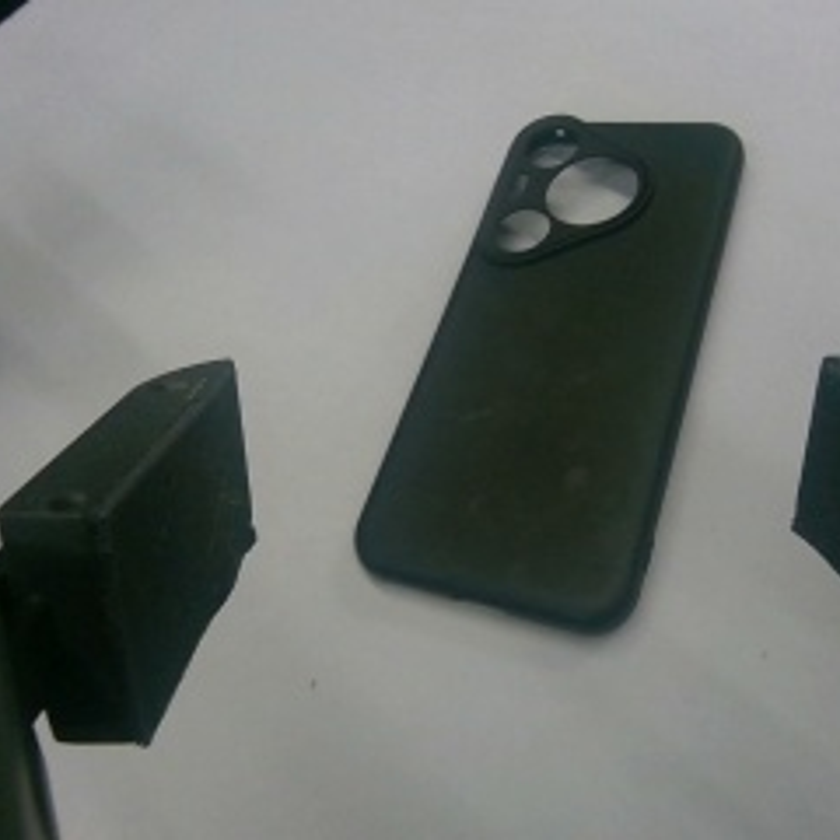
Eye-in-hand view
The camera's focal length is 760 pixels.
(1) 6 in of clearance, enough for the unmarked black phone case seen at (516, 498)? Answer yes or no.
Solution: yes
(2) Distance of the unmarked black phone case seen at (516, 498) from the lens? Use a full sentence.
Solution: In this image, the depth of the unmarked black phone case seen at (516, 498) is roughly 7.7 in.
